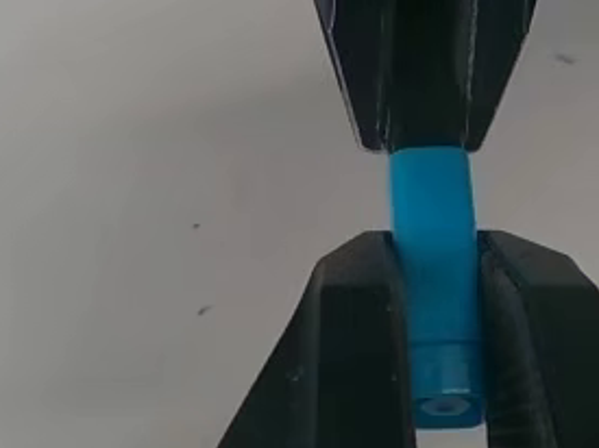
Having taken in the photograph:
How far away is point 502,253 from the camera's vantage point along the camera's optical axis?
91mm

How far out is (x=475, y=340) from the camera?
0.091m

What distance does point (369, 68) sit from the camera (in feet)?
0.342

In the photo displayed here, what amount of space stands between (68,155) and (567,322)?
21.0 cm

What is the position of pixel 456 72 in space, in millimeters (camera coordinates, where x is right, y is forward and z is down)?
(20, 107, -19)

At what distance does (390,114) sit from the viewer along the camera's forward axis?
0.346 ft

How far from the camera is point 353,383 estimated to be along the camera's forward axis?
0.226ft

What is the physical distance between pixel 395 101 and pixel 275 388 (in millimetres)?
45

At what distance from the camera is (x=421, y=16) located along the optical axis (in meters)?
0.109

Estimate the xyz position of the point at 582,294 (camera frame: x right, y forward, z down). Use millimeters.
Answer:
(26, 78, 7)

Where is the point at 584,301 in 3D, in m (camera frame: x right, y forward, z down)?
(0.026, 0.078, 0.007)

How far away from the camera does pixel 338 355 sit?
0.072m

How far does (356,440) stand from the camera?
6.4cm

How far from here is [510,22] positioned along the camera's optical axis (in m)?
0.103
